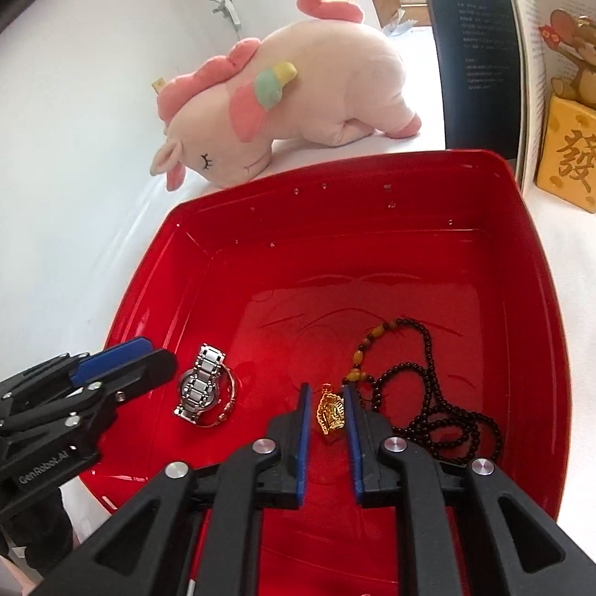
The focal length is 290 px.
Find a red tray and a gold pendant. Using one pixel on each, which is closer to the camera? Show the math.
Red tray: pixel (553, 336), depth ≈ 7.8 cm
Gold pendant: pixel (330, 412), depth ≈ 15.2 cm
Comparison: 7.8 < 15.2
Closer: red tray
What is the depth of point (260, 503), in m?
0.065
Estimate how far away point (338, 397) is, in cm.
15.6
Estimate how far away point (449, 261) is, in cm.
17.4
